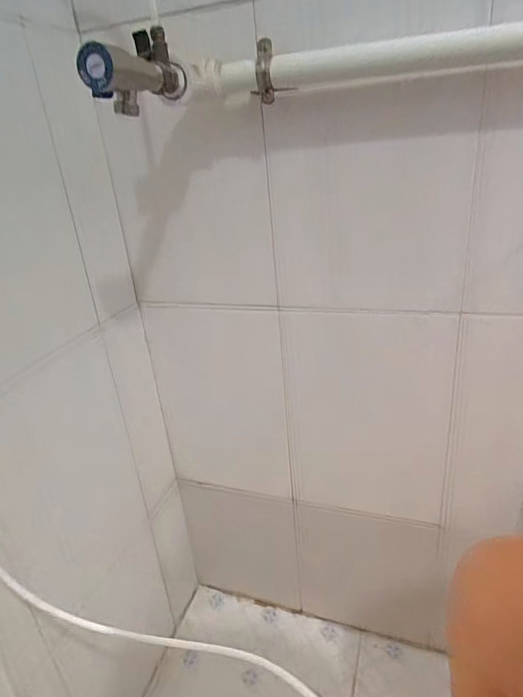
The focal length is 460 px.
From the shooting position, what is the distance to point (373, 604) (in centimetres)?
71.9

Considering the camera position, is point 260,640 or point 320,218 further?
point 260,640

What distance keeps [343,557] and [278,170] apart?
21.98 inches

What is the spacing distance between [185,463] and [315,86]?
1.779 ft

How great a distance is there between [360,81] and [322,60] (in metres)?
0.038

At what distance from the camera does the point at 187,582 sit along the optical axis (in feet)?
2.706

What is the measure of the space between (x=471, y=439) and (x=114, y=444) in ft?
1.461

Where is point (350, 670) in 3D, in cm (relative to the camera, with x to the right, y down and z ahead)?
(13.5, 48.8, 70.1)

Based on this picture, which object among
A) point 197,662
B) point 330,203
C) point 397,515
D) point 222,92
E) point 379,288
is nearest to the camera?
point 222,92

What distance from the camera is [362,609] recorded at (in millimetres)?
731

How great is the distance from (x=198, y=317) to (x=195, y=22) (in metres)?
0.311

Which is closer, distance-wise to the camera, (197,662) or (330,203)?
(330,203)

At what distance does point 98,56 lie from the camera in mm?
308

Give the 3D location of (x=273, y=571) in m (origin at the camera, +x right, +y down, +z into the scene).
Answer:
(0.020, 0.365, 0.758)

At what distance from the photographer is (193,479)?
28.66 inches

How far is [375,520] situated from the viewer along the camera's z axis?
64.7 centimetres

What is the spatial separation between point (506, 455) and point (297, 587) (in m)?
0.415

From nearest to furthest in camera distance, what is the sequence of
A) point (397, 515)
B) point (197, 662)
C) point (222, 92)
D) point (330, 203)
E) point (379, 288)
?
1. point (222, 92)
2. point (330, 203)
3. point (379, 288)
4. point (397, 515)
5. point (197, 662)

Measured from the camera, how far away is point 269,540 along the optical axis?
28.89 inches

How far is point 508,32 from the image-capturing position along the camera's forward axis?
341 millimetres

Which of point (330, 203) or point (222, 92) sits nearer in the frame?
point (222, 92)

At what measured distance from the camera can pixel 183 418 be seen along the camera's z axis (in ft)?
2.278

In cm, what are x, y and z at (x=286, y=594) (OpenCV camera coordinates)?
(4.2, 41.3, 77.8)
